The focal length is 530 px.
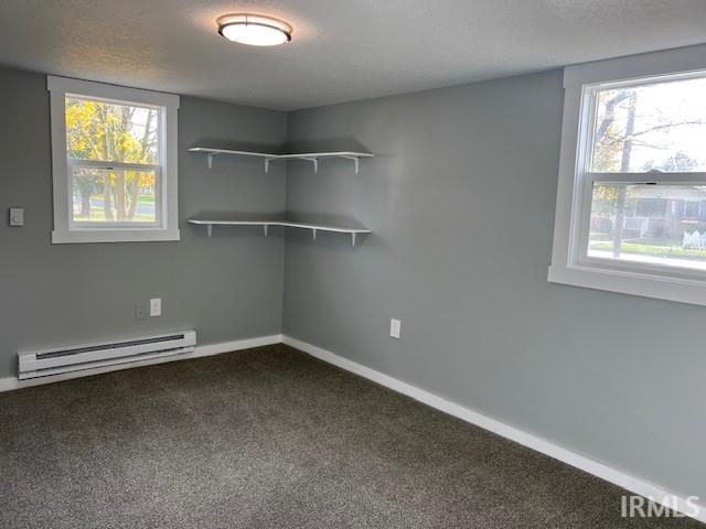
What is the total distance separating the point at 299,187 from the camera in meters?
4.69

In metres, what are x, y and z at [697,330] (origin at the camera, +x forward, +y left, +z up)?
(2.42, -1.58, -0.30)

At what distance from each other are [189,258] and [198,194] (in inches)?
20.8

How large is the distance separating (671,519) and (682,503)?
117 millimetres

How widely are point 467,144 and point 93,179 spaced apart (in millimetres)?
2669

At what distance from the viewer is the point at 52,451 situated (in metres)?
2.80

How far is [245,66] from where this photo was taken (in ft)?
10.1

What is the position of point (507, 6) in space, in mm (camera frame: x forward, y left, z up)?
(1982, -581, 969)

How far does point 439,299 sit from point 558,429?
3.53 feet

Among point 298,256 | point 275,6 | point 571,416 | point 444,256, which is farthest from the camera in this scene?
point 298,256

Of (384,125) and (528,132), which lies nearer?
(528,132)

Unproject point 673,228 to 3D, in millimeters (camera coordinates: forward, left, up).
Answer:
(2549, -1544, 173)

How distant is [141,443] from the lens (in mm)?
2934

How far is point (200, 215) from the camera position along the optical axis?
434cm

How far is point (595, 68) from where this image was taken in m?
2.66

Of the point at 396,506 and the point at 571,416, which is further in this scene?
the point at 571,416

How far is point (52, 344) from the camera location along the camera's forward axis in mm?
3764

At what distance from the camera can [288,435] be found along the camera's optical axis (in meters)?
3.09

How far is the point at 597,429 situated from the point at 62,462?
9.09 ft

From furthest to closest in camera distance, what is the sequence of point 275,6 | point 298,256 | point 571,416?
point 298,256 → point 571,416 → point 275,6

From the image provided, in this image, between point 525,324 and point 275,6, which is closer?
point 275,6

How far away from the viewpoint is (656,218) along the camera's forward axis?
8.54ft

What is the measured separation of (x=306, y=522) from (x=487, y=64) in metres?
2.42
